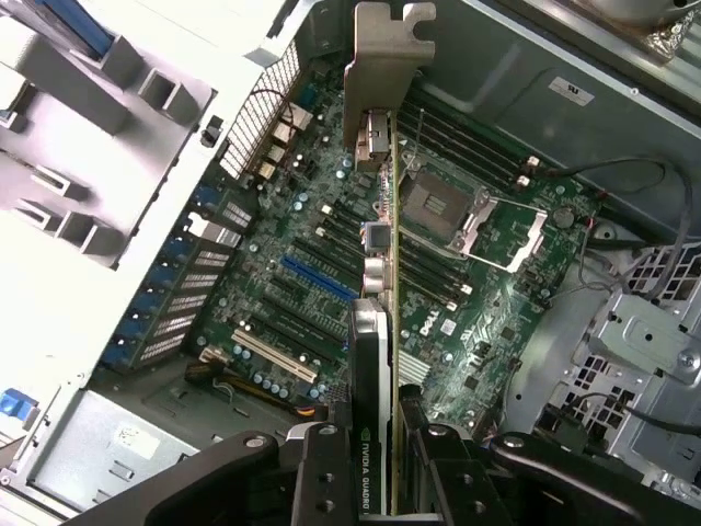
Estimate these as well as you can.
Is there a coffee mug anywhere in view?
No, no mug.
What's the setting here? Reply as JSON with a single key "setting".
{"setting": "inside an open computer case"}
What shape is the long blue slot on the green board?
Long, thin rectangle
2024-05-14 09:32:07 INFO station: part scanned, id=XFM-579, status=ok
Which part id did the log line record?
XFM-579
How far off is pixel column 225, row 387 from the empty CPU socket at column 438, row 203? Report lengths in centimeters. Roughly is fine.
26
